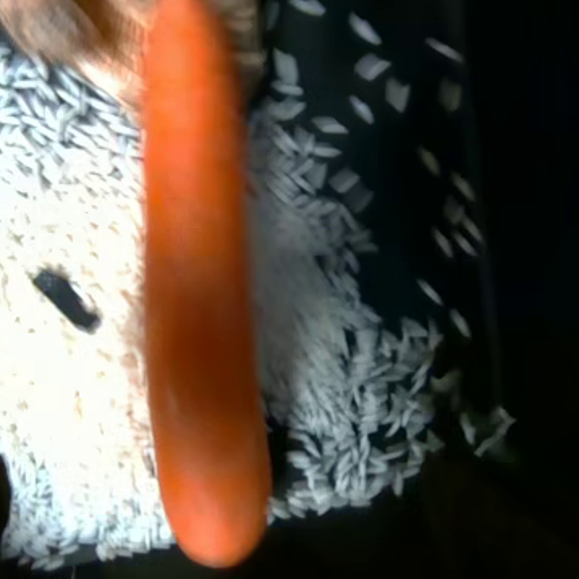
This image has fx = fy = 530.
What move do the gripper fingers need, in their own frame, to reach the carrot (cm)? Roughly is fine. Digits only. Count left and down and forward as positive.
+0, -1, +2

